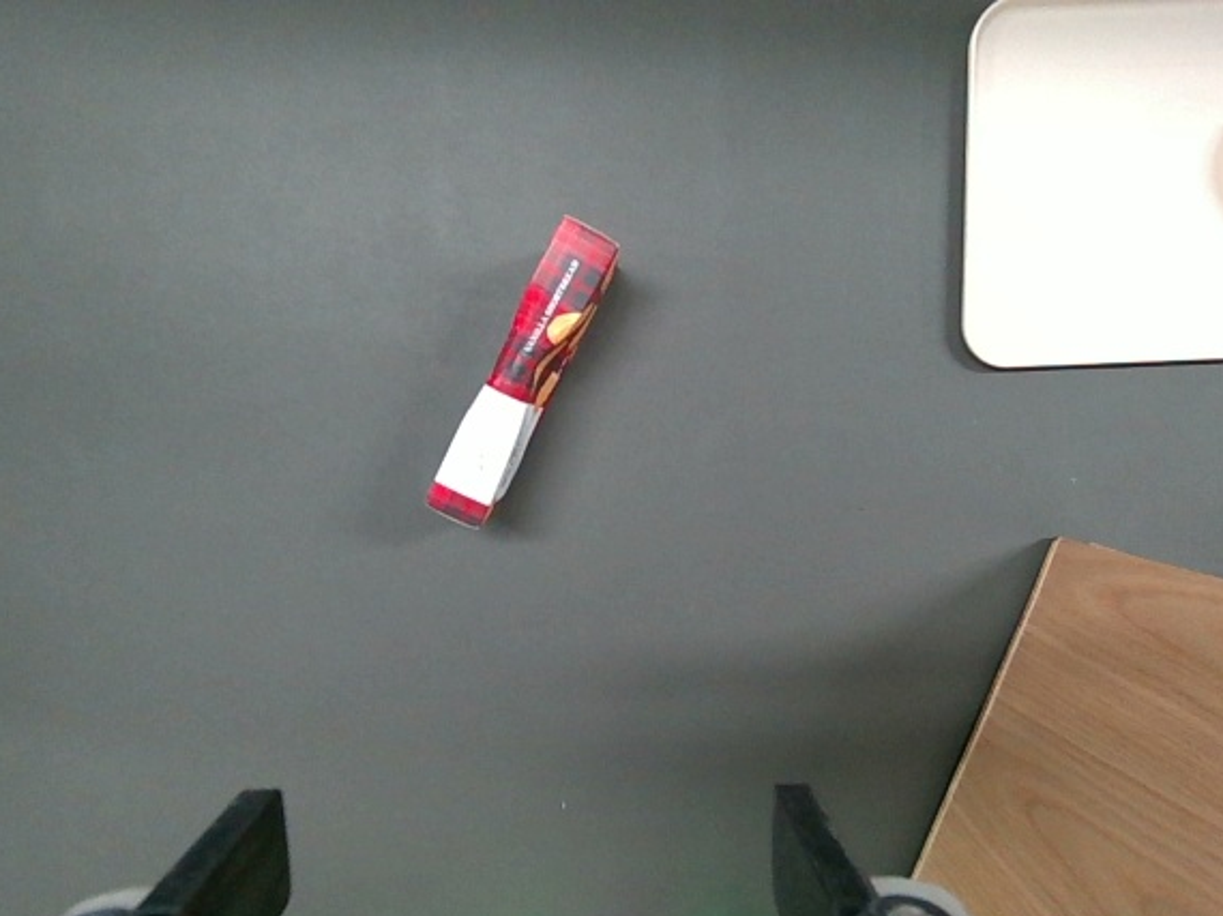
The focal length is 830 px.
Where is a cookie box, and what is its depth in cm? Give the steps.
Pixel: (526, 367)
Opposite edges: (452, 520), (595, 230)
Apparent size = √((595 - 452)² + (520 - 230)²) = 323 px
Actual size ≈ 20.9 cm
Distance = focal length · actual size / apparent size = 830 · 20.9 / 323 = 53.7 cm
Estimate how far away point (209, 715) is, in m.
0.675
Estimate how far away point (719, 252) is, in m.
0.628
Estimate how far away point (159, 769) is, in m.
0.681
